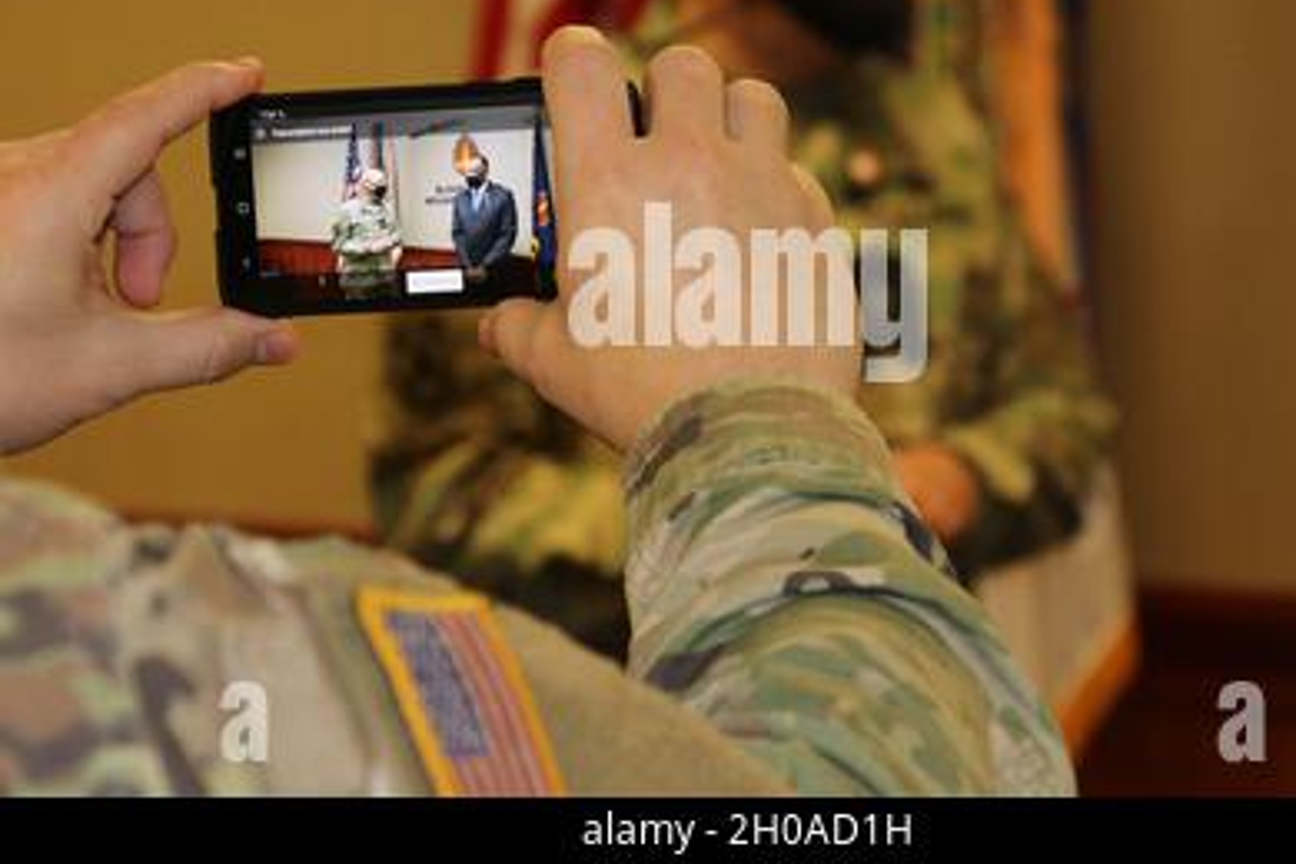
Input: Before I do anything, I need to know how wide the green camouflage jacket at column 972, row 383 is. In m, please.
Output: About 0.53 metres
